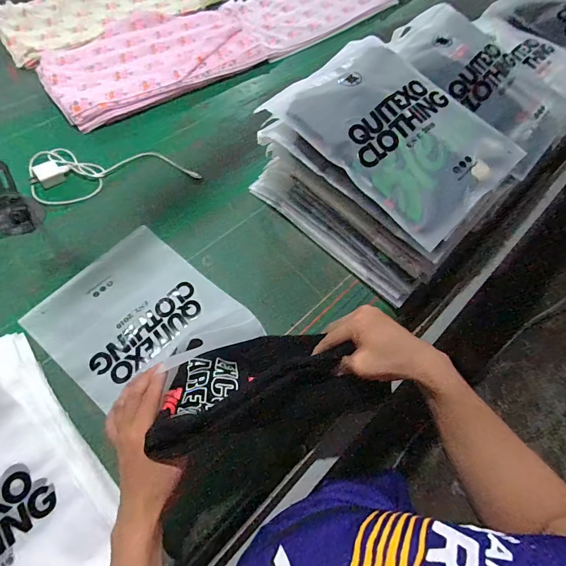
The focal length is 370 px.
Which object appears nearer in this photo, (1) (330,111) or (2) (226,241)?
(1) (330,111)

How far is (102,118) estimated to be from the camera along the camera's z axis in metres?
0.773

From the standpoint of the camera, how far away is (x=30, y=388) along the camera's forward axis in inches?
19.37

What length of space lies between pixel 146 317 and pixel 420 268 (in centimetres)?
43.9

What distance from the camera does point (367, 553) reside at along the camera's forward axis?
32.0 cm

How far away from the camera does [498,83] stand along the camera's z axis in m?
0.636

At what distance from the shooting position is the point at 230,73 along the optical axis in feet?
2.865

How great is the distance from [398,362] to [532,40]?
34.49 inches

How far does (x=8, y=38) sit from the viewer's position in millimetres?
849

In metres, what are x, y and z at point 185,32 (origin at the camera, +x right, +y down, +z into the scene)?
(-0.240, -0.618, 0.904)

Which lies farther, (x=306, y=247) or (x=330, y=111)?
(x=306, y=247)

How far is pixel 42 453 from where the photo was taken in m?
0.469

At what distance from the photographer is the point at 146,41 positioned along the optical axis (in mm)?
864

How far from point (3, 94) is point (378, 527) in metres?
1.045

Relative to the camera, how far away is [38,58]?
816mm

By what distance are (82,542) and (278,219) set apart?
0.562 m

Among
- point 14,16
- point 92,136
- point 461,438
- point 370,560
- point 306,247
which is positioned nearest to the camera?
point 370,560

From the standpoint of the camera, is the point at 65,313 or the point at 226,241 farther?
the point at 226,241

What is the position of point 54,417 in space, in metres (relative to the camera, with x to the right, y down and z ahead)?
(-0.304, 0.179, 0.489)

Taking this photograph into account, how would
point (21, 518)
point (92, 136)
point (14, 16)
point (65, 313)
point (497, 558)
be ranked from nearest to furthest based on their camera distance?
1. point (497, 558)
2. point (21, 518)
3. point (65, 313)
4. point (92, 136)
5. point (14, 16)

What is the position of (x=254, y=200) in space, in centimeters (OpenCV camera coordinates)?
(-5.5, -16.4, 72.5)

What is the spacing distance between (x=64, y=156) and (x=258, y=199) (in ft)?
1.275

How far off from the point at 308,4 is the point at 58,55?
2.209 feet
